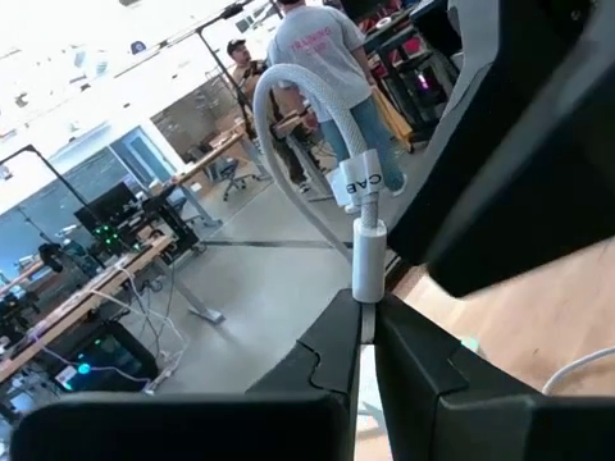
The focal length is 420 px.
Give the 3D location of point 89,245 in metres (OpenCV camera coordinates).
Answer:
(-1.798, 0.122, 3.508)

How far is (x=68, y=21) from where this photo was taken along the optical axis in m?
3.946

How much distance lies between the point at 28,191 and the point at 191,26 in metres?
2.351

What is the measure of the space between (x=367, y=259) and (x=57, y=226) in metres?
4.186

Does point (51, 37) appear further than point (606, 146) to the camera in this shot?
Yes

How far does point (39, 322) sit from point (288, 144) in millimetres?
2407

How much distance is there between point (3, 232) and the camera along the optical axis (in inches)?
137.29

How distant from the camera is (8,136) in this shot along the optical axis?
383.6cm

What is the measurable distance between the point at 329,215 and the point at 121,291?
5.544 ft

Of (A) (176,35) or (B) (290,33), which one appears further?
(A) (176,35)

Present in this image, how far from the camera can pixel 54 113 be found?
404.4 centimetres

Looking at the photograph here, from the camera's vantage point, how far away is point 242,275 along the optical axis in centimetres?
362.5

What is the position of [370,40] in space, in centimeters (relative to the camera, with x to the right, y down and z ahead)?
(49.4, -147.4, 319.6)

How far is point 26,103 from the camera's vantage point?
3.912 m

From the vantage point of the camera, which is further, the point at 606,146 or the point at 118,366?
the point at 118,366

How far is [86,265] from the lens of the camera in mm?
3479

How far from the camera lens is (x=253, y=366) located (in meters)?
2.351
